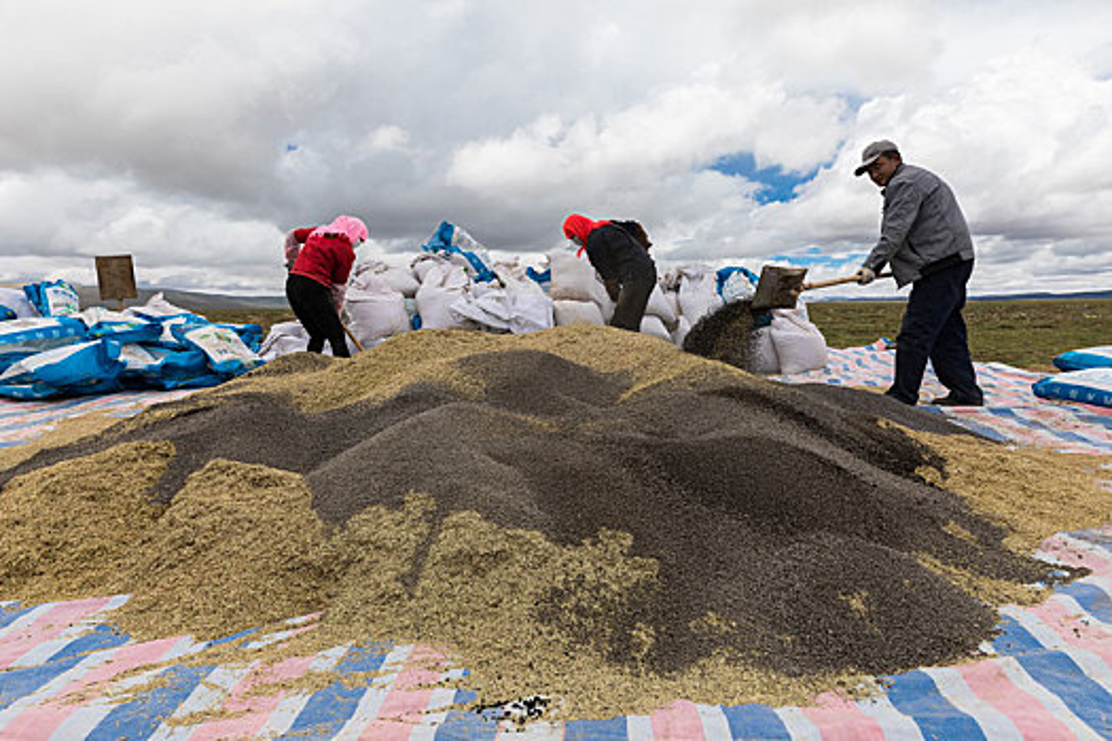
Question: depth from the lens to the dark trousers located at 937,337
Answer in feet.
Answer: 16.2 ft

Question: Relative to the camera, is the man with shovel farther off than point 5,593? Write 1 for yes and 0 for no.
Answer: 1

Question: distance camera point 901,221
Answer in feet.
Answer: 15.3 ft

